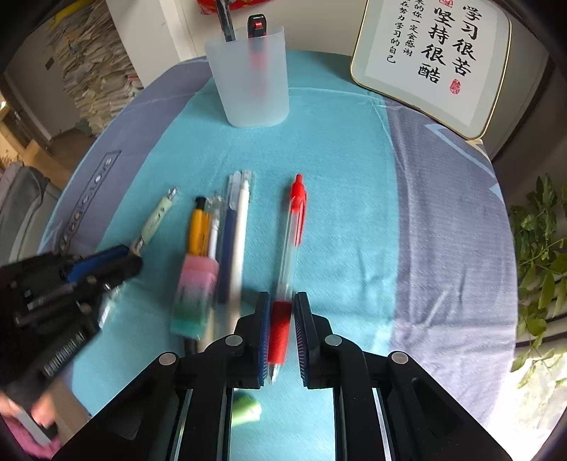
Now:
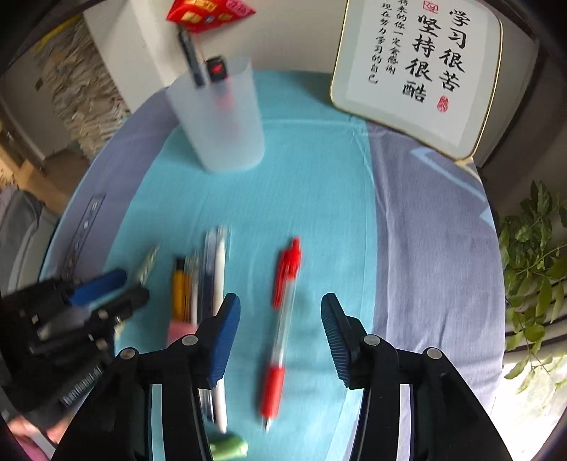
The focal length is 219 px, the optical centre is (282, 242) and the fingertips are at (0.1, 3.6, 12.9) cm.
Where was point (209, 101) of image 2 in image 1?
[245, 56]
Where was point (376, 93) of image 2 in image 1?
[393, 72]
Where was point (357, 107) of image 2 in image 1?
[375, 83]
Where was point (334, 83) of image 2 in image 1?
[354, 61]
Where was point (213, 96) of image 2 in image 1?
[250, 51]
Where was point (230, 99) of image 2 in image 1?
[264, 57]
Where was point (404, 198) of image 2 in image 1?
[420, 162]
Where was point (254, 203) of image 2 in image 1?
[278, 153]
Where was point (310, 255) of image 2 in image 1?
[335, 201]
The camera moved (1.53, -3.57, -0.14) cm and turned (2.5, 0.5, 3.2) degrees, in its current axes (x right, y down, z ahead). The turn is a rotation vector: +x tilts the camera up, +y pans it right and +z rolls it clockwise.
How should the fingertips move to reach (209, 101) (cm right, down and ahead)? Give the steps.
Match in image 1: (245, 56)
Lens distortion: too large to triangulate
Depth ≈ 12.7 cm
Right of the camera ≈ -5.2 cm
Down from the camera ≈ -10.1 cm
From the fingertips = (right, down, depth) - fingertips = (-5.2, -10.1, 12.7) - (0.1, 3.6, 12.9) = (-5.3, -13.7, -0.2) cm
Between the fingers? no
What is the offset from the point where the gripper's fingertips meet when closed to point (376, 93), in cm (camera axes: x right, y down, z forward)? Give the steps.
Match in image 1: (393, 72)
Lens distortion: too large to triangulate
Depth ≈ 19.4 cm
Right of the camera ≈ 11.0 cm
Down from the camera ≈ -17.3 cm
From the fingertips = (right, down, depth) - fingertips = (11.0, -17.3, 19.4) - (0.1, 3.6, 12.9) = (10.9, -20.9, 6.5) cm
Between the fingers? no
